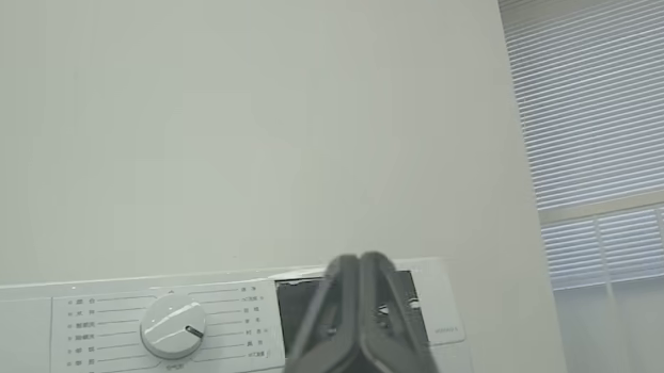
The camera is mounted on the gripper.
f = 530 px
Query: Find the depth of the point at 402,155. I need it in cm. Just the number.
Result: 119.4
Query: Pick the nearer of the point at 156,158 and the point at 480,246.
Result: point at 156,158
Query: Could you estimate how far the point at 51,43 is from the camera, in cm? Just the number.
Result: 98.1
